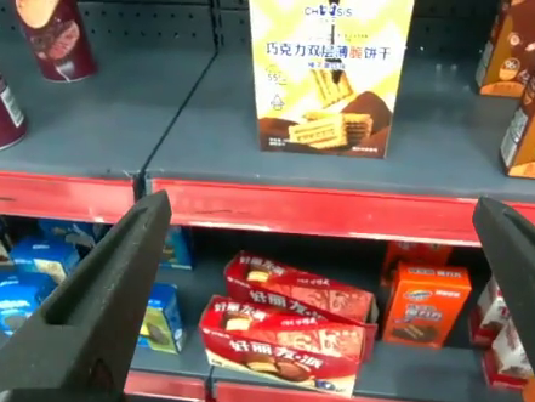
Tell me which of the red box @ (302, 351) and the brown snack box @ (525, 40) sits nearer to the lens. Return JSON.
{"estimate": "brown snack box"}

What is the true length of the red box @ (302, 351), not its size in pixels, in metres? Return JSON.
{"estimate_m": 0.238}

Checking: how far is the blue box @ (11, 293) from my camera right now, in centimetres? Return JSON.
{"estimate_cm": 62.3}

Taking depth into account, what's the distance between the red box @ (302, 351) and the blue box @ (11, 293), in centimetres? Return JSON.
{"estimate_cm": 47.1}

